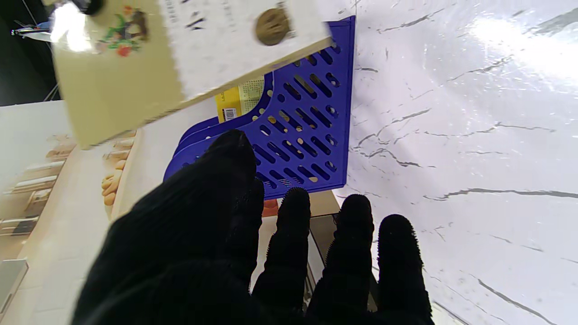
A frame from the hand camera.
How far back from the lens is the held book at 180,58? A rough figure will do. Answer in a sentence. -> The distance between the camera and the held book at 180,58 comes out to 19 cm.
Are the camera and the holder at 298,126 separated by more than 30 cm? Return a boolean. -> True
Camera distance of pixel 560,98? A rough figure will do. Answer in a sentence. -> From the viewpoint of this photo, pixel 560,98 is 14 cm away.
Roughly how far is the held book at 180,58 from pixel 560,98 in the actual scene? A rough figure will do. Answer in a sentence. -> The distance from the held book at 180,58 to pixel 560,98 is 25 cm.
